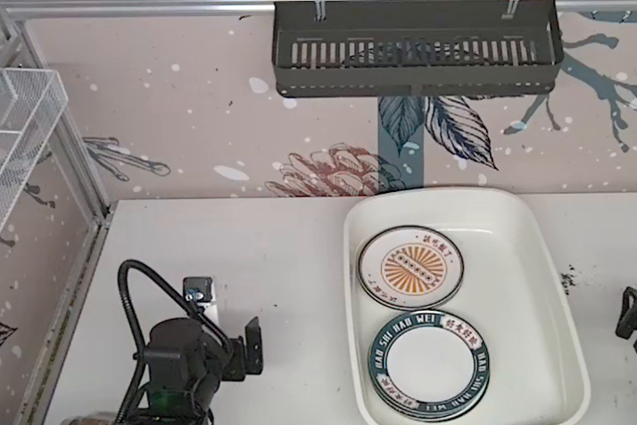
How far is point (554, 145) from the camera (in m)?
1.20
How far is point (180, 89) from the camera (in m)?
1.09
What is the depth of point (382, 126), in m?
1.16
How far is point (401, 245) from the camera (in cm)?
113.5
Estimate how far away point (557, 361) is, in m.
0.98
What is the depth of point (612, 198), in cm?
123.2
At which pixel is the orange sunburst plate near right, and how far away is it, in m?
(401, 266), 1.117 m
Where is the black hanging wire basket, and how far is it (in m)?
(333, 59), 1.074 m
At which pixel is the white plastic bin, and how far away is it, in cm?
(540, 389), 96.7 cm
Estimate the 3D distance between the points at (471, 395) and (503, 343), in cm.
11.9
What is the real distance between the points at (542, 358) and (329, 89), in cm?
52.2
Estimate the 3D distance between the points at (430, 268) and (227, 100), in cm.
45.2
